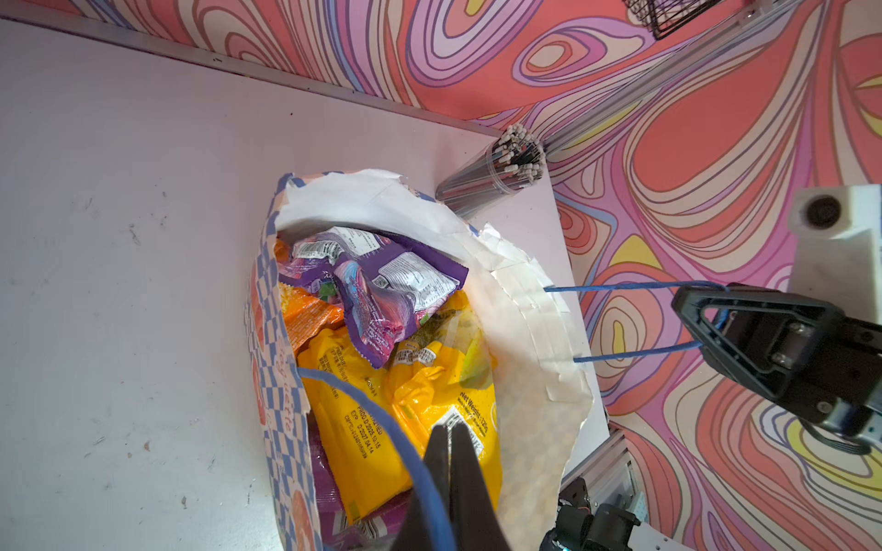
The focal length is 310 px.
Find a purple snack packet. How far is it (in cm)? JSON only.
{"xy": [390, 278], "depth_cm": 26.2}
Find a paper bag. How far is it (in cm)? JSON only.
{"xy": [543, 395], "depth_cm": 31.4}
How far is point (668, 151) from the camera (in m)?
0.663
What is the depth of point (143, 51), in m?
0.371
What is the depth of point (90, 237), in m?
0.305
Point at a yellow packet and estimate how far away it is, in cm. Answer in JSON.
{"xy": [439, 381], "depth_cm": 24.8}
